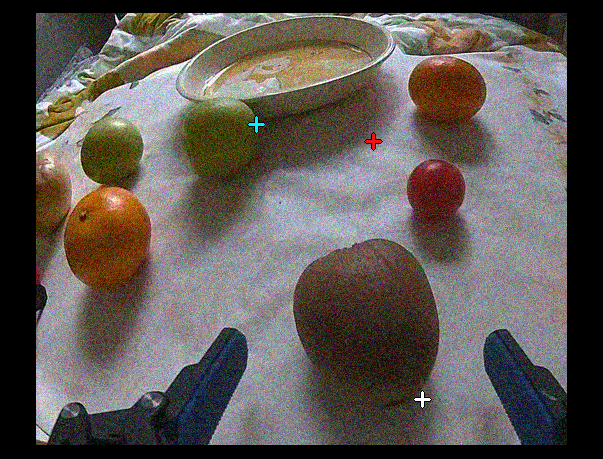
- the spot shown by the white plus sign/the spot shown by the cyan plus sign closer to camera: The spot shown by the white plus sign.
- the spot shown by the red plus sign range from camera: 20.8 centimeters.
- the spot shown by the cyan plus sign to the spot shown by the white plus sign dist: 17.6 centimeters.
